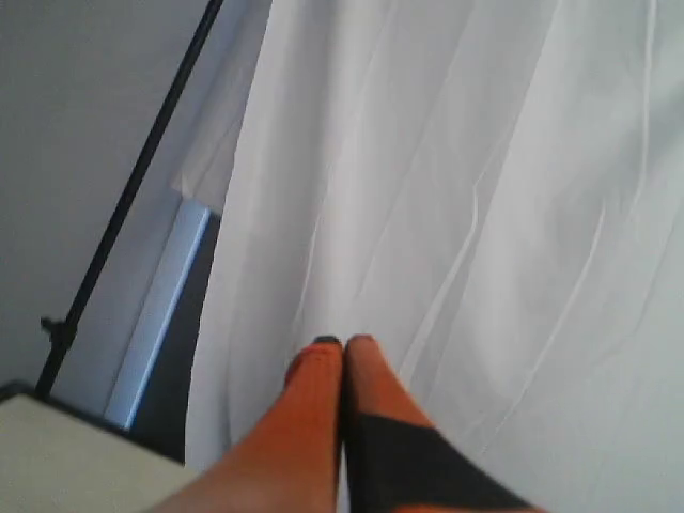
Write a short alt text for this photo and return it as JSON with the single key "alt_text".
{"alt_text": "Tilted view of a sheer white fabric backdrop with a thin black pole at the left and blurry orange and black gripper parts at the bottom."}
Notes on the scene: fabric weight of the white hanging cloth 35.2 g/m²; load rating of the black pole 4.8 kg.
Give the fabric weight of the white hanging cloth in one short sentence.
The white hanging cloth has a fabric weight of 35.2 g/m².
Distance of point [502, 231] from the lens?
743 mm
Estimate how far from the lens the white curtain @ [481, 191] is.
739 mm
Need depth of point [63, 168] from the camera.
1089 mm
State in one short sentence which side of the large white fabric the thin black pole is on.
The thin black pole is to the left of the large white fabric.
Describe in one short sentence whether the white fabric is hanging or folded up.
The white fabric is hanging down in loose, wrinkled folds.
What's the 3D distance point [368, 345] to the white curtain @ [481, 191]?
664 mm
